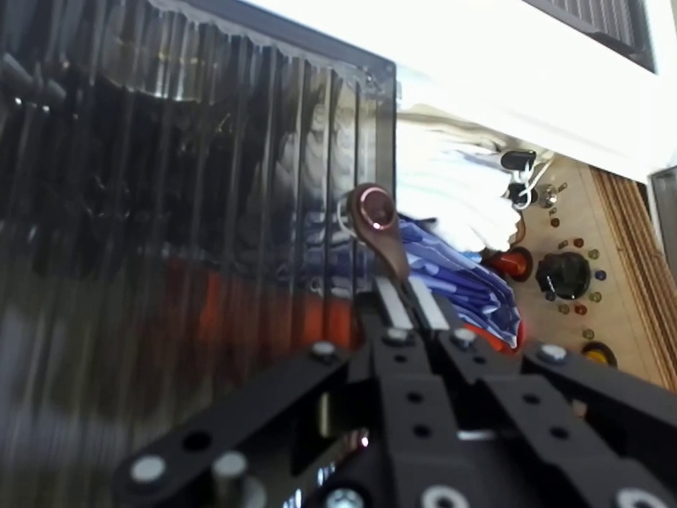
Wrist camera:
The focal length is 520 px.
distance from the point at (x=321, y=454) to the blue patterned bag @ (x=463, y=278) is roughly 8.1 inches
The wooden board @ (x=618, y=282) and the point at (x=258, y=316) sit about 8.0 inches from each other.
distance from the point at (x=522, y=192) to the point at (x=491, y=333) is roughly 3.3 inches
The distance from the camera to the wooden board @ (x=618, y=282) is 11.1 inches.
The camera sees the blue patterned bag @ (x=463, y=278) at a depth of 12.2 inches.
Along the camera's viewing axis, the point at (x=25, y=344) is 5.4 inches out.
